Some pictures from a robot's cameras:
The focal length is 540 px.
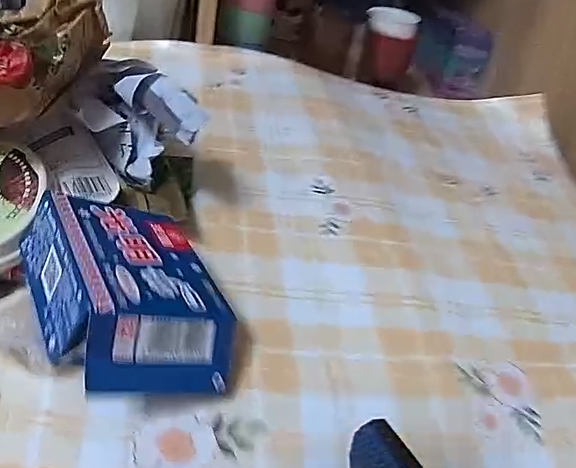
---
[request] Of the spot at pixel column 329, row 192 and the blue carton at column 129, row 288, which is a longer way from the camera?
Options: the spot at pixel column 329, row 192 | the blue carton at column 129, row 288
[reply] the spot at pixel column 329, row 192
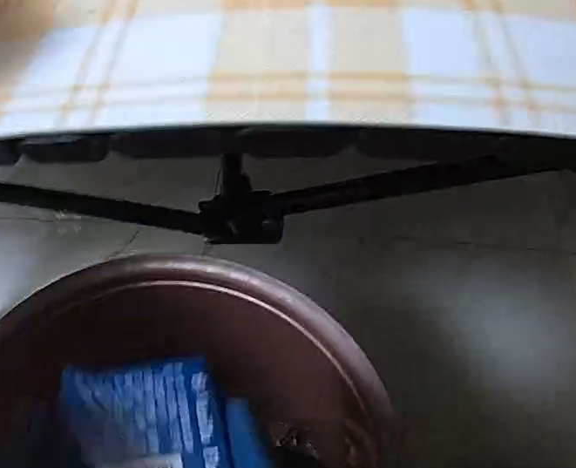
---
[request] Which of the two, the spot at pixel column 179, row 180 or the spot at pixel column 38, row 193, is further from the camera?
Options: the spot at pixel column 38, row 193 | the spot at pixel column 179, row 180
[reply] the spot at pixel column 179, row 180
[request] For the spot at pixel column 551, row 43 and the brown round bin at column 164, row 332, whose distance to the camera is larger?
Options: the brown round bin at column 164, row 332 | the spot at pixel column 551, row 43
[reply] the brown round bin at column 164, row 332
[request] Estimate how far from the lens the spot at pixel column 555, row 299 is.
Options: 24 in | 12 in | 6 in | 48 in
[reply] 24 in
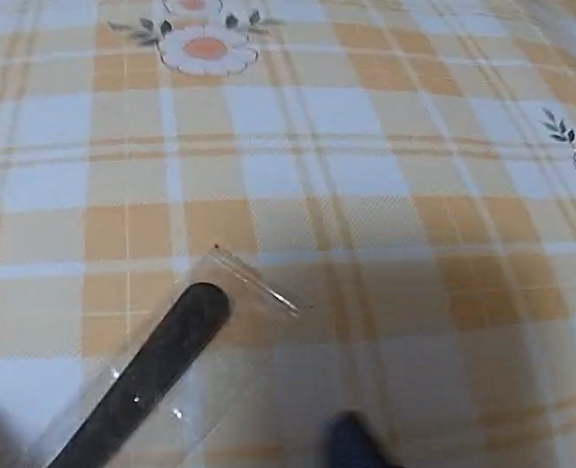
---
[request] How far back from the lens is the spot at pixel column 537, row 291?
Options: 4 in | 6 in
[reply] 6 in
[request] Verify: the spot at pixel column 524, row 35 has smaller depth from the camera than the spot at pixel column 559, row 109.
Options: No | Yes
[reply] No
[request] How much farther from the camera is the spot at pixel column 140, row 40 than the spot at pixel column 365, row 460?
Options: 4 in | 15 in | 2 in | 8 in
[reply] 4 in
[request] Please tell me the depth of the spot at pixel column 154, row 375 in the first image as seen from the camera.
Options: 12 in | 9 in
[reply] 9 in
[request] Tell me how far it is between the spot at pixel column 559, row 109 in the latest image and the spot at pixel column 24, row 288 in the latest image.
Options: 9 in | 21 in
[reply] 9 in
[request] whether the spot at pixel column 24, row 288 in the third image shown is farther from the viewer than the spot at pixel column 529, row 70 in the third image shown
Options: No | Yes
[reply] No
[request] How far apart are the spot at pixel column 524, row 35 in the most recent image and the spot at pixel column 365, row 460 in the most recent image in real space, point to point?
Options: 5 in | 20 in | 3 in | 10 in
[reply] 10 in
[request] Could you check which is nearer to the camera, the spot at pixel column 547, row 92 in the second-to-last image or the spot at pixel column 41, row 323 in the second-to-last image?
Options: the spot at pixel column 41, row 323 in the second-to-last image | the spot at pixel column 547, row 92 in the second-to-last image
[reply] the spot at pixel column 547, row 92 in the second-to-last image
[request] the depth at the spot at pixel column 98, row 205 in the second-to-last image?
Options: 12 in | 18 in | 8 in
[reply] 12 in
